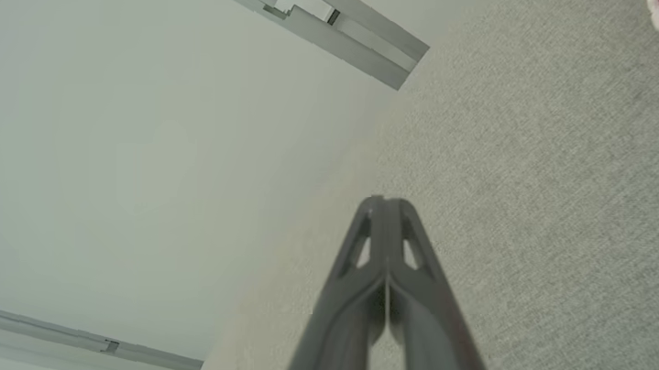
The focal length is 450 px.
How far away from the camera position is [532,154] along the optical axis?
221mm

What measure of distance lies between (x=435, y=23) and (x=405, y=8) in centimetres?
5.4

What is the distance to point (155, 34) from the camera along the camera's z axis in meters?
0.73

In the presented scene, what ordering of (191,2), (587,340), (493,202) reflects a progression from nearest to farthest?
(587,340) < (493,202) < (191,2)

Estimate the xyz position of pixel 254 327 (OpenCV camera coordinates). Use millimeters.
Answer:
(-84, 160, 524)

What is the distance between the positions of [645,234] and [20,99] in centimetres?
93.0

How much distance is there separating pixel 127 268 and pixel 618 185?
3.554 feet

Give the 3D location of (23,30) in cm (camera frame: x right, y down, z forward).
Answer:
(-47.7, -24.2, 73.2)

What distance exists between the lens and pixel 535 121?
22.8 cm

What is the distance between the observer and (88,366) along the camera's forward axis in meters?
1.21

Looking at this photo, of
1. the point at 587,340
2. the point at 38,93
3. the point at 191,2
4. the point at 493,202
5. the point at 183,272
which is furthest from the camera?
the point at 183,272

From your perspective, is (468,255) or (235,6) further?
(235,6)

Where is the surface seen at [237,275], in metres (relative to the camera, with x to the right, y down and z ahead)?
(-0.209, 0.208, 1.076)

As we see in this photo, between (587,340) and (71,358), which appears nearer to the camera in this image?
(587,340)

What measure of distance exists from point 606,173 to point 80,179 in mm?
944

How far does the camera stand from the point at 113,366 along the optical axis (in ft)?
3.95

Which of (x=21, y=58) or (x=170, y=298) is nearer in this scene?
(x=21, y=58)

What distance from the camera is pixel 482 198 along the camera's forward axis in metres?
0.24

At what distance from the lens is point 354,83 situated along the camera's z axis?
76.6cm

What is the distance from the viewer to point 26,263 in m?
1.07

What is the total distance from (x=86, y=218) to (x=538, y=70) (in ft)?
3.18

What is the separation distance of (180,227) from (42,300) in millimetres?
457

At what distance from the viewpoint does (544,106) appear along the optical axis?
22.5 cm
